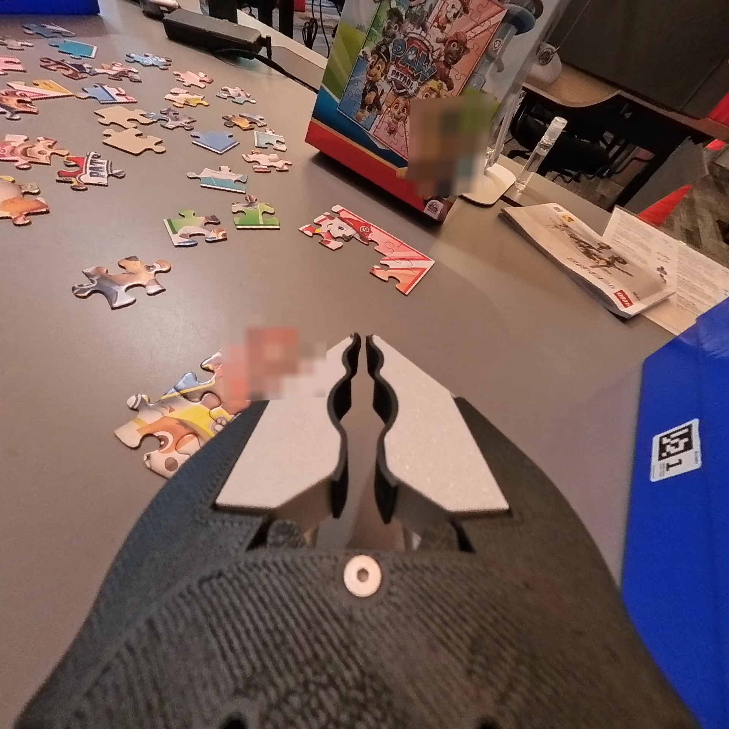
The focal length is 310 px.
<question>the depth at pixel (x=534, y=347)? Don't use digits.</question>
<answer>two hundred sixty-six millimetres</answer>
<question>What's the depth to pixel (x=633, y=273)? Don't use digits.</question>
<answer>three hundred seventy millimetres</answer>
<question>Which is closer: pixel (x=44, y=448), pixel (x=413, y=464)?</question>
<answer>pixel (x=413, y=464)</answer>
